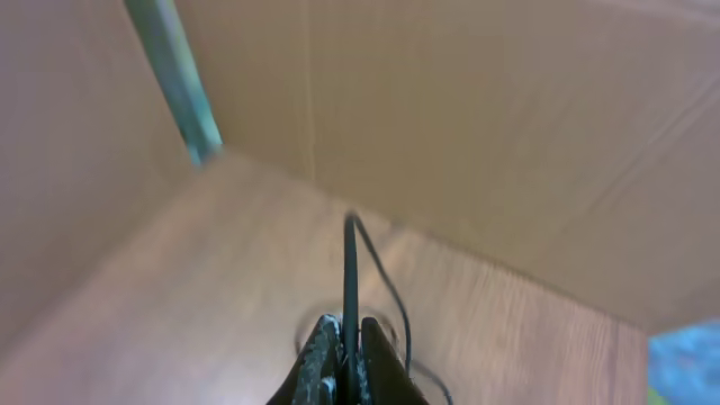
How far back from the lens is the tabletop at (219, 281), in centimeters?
Somewhere near 57.1 cm.

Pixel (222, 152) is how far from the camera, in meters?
Its depth is about 0.736 m.

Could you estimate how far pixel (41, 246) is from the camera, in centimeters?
About 47.5 cm from the camera.

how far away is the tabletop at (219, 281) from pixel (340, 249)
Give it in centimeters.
Roughly 19.7 cm.

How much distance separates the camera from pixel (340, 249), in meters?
It's about 0.612 m away.

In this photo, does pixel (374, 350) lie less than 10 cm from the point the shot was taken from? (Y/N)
Y

